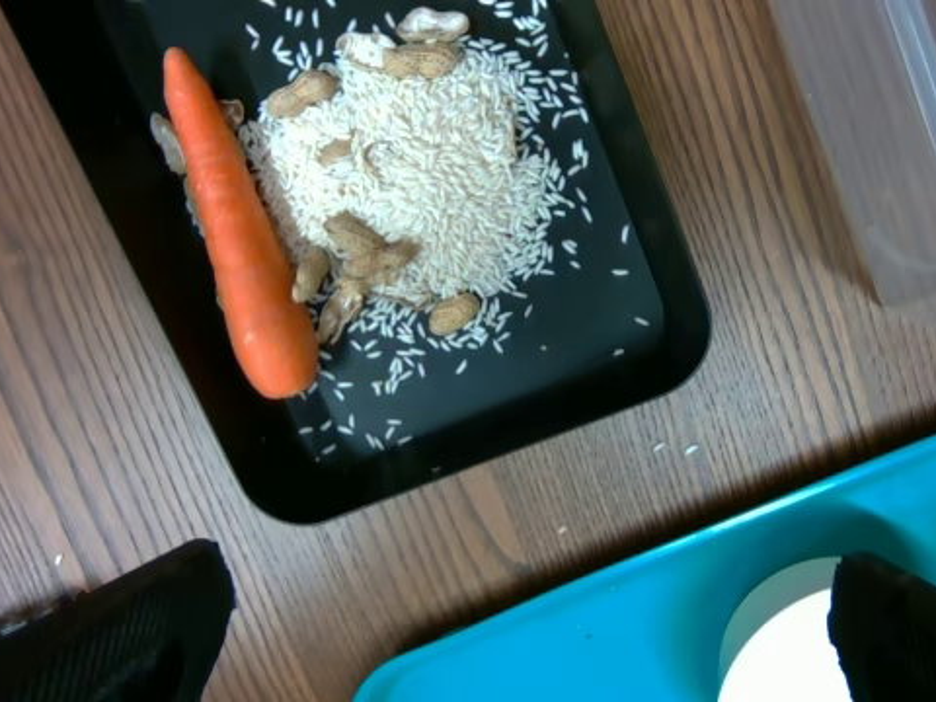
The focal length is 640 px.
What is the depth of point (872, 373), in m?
0.264
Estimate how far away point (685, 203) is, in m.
0.256
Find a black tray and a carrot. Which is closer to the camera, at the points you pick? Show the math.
Black tray: pixel (533, 390), depth ≈ 26.8 cm
Carrot: pixel (268, 320), depth ≈ 24.0 cm
Depths: 24.0 < 26.8
Closer to the camera: carrot
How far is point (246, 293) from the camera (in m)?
0.238
